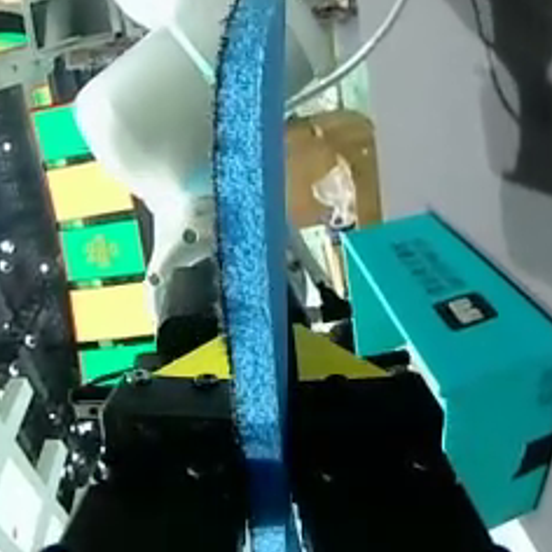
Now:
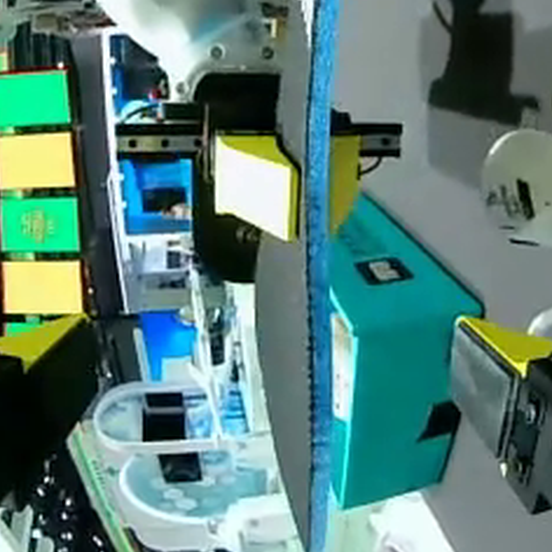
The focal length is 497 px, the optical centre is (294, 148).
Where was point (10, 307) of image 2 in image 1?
[82, 335]
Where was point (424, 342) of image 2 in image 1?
[516, 387]
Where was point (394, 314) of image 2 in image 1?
[482, 363]
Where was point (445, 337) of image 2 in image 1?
[539, 379]
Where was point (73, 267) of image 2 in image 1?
[142, 288]
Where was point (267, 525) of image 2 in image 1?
hidden
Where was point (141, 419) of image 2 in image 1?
hidden
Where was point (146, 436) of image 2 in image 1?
hidden
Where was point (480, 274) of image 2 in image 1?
out of view
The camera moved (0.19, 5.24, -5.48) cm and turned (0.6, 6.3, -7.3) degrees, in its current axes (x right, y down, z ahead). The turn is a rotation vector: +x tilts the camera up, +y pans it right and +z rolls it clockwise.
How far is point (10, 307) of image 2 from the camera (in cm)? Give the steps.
In image 1: (82, 335)
Lens distortion: too large to triangulate
Depth by eye ≈ 619.9 cm
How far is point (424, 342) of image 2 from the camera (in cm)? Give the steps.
In image 1: (516, 387)
Lens distortion: too large to triangulate
Depth by eye ≈ 45.1 cm
